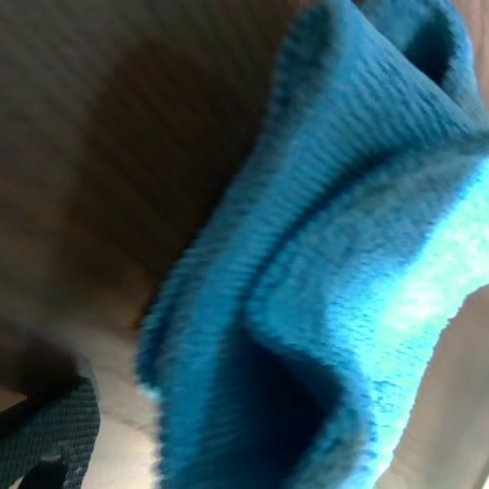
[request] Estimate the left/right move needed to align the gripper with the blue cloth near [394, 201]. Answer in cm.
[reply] Right: 2.3 cm.
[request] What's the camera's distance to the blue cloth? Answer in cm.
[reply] 9.4 cm.
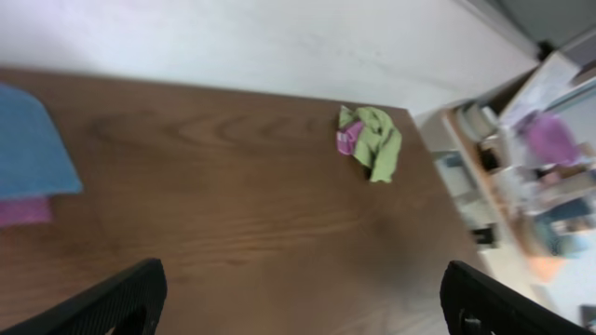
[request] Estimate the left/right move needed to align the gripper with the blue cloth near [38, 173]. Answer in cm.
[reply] Left: 30.3 cm.
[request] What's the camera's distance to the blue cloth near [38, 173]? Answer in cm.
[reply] 34.6 cm.
